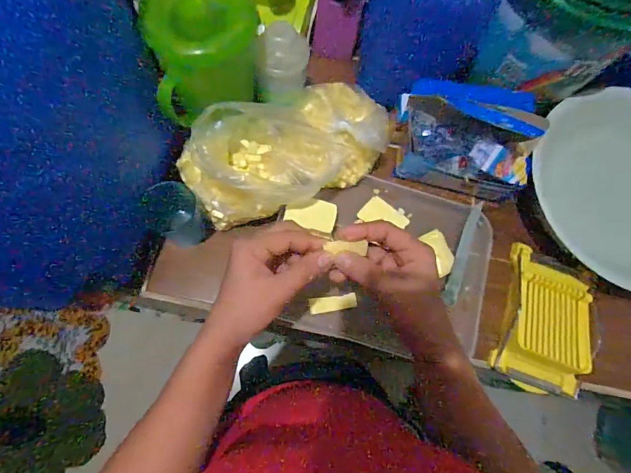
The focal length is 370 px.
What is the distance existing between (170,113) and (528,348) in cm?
55.8

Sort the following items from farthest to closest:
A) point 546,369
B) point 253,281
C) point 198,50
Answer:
point 546,369 → point 198,50 → point 253,281

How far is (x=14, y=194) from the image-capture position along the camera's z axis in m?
0.33

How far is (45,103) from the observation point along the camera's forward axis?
348 millimetres

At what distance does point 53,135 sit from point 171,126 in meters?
0.14

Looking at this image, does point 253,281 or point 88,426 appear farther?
point 88,426

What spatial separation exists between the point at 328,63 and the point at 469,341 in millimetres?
485

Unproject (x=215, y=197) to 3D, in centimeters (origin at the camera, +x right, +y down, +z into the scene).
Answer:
(-12.6, -4.9, 47.3)

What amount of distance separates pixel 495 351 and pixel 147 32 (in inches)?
23.26

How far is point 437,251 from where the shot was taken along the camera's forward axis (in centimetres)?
54.3

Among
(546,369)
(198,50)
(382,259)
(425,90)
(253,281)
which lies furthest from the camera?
(425,90)

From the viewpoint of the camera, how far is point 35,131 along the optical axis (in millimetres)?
342

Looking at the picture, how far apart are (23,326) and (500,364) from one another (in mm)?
557

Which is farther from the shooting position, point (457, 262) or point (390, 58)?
point (390, 58)

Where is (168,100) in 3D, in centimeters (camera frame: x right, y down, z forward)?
(-17.5, -16.3, 44.8)

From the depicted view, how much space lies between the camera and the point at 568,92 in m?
0.55

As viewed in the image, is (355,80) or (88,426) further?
(355,80)

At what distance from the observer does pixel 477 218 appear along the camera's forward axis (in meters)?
0.55

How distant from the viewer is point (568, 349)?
1.680 ft

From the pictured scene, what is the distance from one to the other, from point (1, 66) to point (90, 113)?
0.281 feet

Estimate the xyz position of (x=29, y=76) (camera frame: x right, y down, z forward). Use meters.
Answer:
(-0.253, -0.142, 0.331)

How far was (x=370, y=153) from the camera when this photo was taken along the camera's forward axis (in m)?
0.56

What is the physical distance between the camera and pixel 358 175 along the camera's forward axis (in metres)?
0.55
